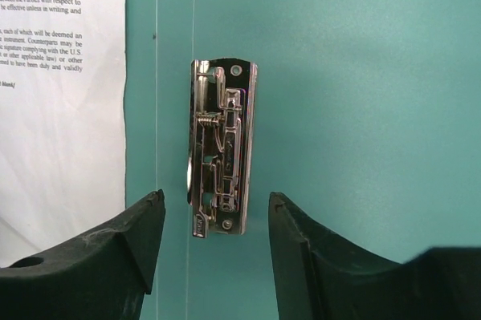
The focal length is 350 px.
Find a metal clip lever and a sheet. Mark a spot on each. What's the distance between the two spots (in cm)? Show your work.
Metal clip lever: pixel (222, 77), depth ≈ 18.0 cm
Sheet: pixel (7, 29), depth ≈ 19.6 cm
Offset across the image ≈ 12.7 cm
Depth offset = 19.6 − 18.0 = 1.6 cm
Total distance = √(offset across the image² + depth offset²) = √(12.7² + 1.6²) = 12.8 cm
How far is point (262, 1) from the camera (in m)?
0.17
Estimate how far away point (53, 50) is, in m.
0.20
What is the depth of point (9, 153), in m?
0.22
